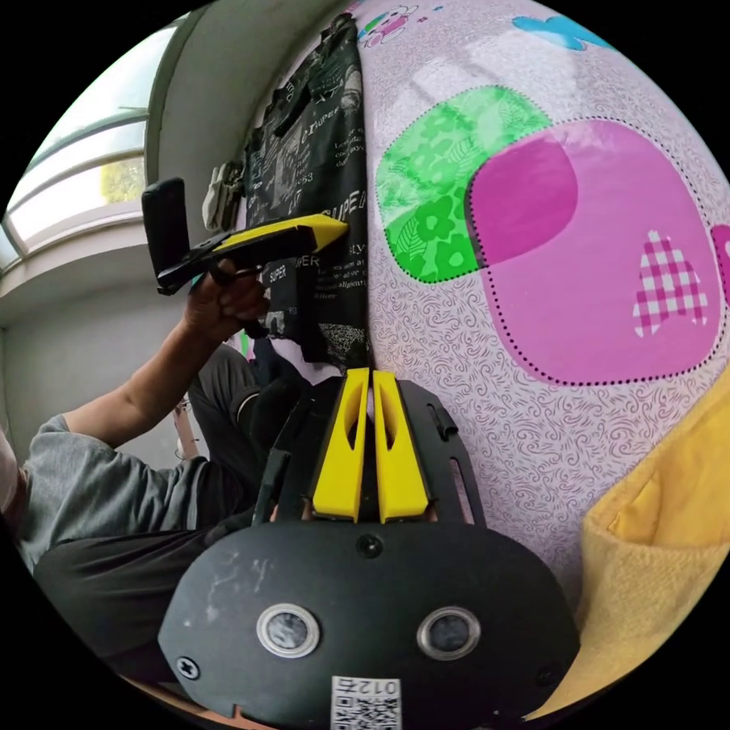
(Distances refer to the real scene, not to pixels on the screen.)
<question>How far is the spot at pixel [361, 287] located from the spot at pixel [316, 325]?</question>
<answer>about 9.2 cm</answer>
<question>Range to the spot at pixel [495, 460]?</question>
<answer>about 11.7 cm</answer>
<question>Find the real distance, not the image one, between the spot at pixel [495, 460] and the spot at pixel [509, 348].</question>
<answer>about 6.8 cm</answer>
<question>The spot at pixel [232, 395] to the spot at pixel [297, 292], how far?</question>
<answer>about 26.9 cm</answer>
